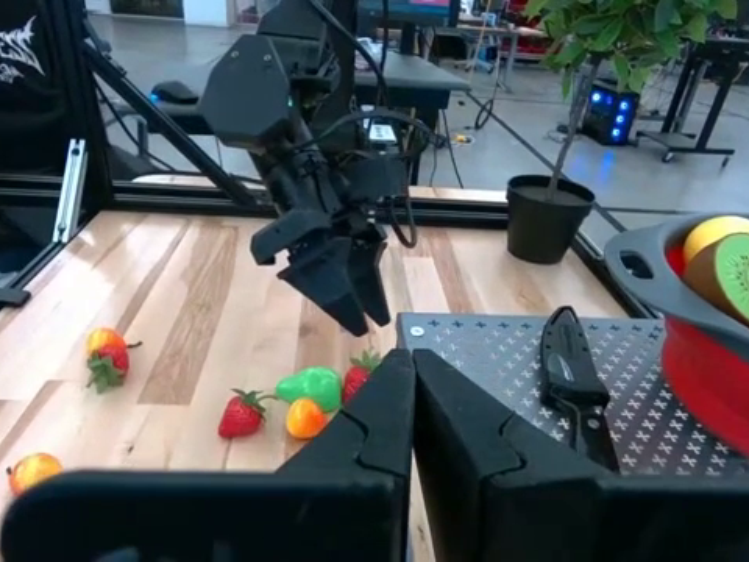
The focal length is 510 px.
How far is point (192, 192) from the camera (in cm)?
81.0
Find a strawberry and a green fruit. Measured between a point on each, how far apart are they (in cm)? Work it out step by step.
Strawberry: pixel (241, 423), depth ≈ 40.7 cm
Green fruit: pixel (317, 383), depth ≈ 45.2 cm
Difference in the image plane ≈ 6.2 cm
Depth difference = 45.2 − 40.7 = 4.5 cm
Total distance = √(difference in the image plane² + depth difference²) = √(6.2² + 4.5²) = 7.7 cm
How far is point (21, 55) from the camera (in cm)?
125.2
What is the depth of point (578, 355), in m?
0.303
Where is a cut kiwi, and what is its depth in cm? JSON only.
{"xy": [740, 272], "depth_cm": 23.5}
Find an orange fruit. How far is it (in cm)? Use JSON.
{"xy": [25, 469], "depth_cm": 34.5}
